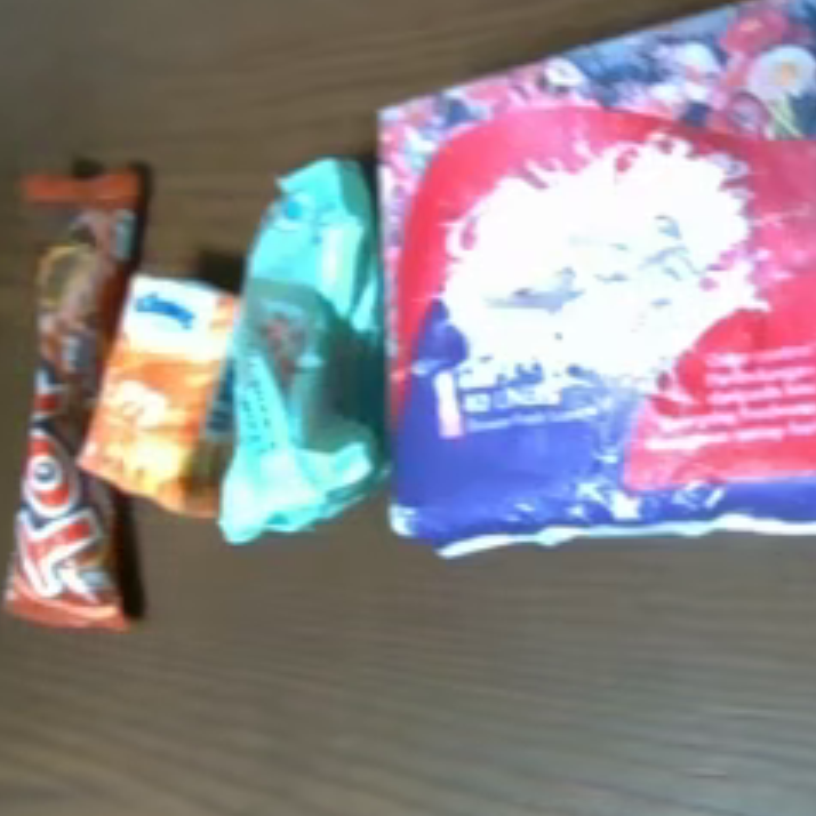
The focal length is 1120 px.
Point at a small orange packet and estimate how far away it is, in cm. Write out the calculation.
Location: (159, 433)
Edges: (146, 494), (195, 284)
Size in pixels = sqrt((195 - 146)^2 + (494 - 284)^2) = 216 px
True size ≈ 7.2 cm
Depth = focal length * true size / size in pixels = 1120 * 7.2 / 216 = 37.3 cm
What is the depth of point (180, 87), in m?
0.431
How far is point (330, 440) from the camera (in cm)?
31.7
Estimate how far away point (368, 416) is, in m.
0.344
